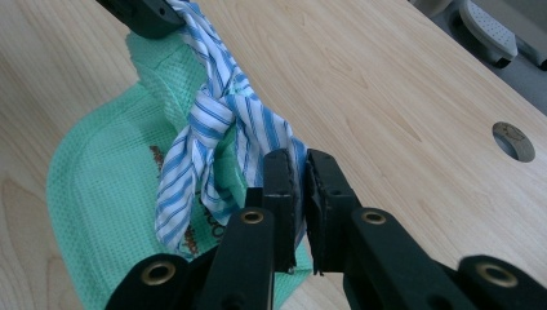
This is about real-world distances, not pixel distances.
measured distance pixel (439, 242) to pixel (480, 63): 10.2 in.
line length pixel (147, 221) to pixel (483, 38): 68.7 in.
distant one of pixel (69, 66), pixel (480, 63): Pixel (480, 63).
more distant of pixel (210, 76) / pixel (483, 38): Pixel (483, 38).
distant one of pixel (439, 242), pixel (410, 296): Pixel (439, 242).
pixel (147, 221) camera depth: 6.5 in.
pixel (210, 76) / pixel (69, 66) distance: 6.6 in.
